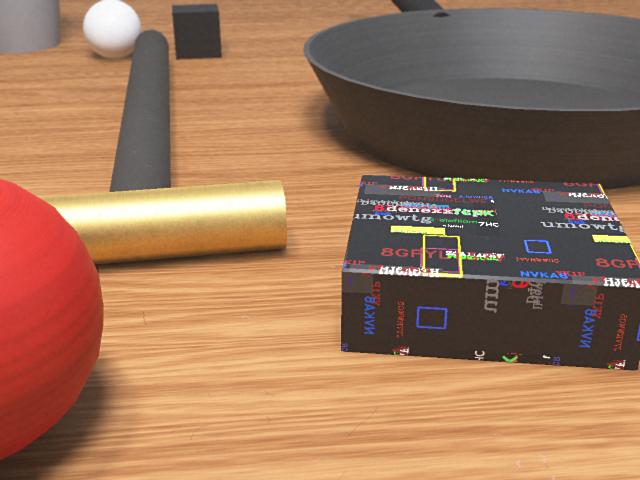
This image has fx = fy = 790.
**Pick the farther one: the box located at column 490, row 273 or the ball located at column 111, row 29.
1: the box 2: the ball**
2

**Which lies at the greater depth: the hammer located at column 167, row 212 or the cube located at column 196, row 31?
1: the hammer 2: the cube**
2

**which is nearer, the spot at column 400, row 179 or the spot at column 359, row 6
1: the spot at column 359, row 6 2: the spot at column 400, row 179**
2

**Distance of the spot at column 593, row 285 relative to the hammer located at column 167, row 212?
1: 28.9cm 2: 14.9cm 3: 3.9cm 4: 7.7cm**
2

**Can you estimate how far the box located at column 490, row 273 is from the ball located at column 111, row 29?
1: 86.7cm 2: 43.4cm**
2

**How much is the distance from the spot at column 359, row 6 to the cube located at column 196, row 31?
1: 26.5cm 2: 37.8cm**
1

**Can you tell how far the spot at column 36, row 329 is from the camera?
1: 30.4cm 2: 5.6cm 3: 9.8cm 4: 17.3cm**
4

